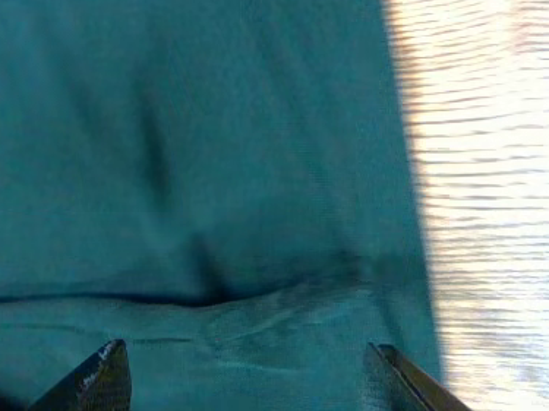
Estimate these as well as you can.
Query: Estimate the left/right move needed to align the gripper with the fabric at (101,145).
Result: 59 mm to the left
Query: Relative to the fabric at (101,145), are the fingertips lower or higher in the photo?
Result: lower
